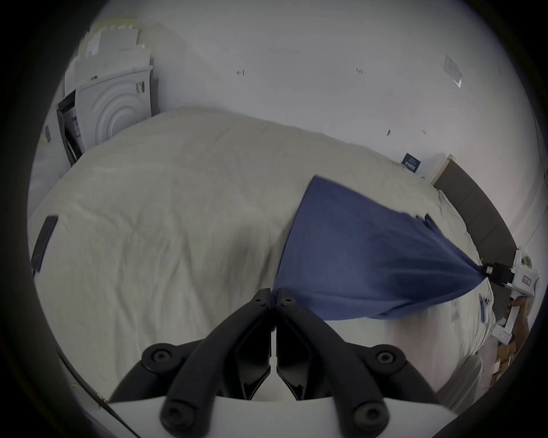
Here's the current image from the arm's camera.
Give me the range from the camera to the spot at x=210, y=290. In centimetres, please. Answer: 19 centimetres.
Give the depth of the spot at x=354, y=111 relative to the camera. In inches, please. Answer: 30 inches.
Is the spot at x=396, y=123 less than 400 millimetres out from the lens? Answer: No.
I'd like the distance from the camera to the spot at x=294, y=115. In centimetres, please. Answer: 83 centimetres.
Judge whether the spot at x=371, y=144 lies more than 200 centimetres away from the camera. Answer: No.
